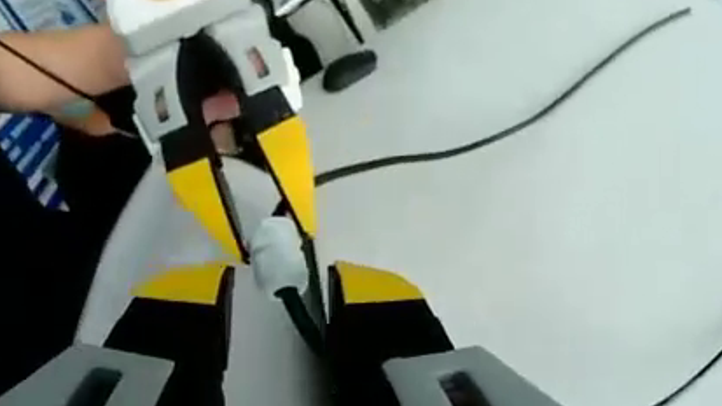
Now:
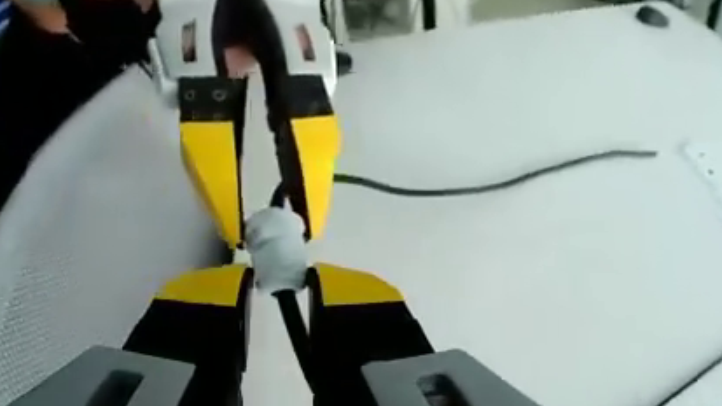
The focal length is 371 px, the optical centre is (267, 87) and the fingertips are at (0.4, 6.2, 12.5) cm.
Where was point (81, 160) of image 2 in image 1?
[147, 233]
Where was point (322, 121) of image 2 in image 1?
[285, 125]
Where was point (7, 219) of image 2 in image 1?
[93, 302]
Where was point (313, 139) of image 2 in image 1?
[280, 144]
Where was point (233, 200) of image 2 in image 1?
[223, 221]
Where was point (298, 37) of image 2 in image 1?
[250, 60]
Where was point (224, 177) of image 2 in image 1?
[211, 205]
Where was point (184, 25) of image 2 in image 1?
[155, 92]
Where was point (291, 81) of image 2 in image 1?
[251, 101]
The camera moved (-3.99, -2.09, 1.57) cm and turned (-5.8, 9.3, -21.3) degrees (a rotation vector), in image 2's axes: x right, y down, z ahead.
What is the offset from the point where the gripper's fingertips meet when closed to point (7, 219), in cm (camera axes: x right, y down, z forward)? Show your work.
Same point in image 1: (93, 302)
Lens distortion: noticeable, but triangulation still works here
With the camera's turn undone = (93, 302) rotated by (5.8, -9.3, 21.3) degrees = (-43, 183)
Parallax in x = -43 - 7 = -50 px
Pixels from centre = -43 - 267 = -310 px
Depth = (focal length * move right - pixels from centre * move ahead) / parallax = (371 * (-3.99) - (-310) * 1.57) / (-50) = (-1480.29 - (-486.7)) / (-50) = -993.59 / (-50) = 19.9 cm
Right of the camera ≈ -18.0 cm
Down from the camera ≈ 9.2 cm
From the fingertips = (right, down, depth) - fingertips = (-18.0, 9.2, 19.9) - (0.4, 6.2, 12.5) = (-18.4, 3.0, 7.4) cm
Between the fingers? no
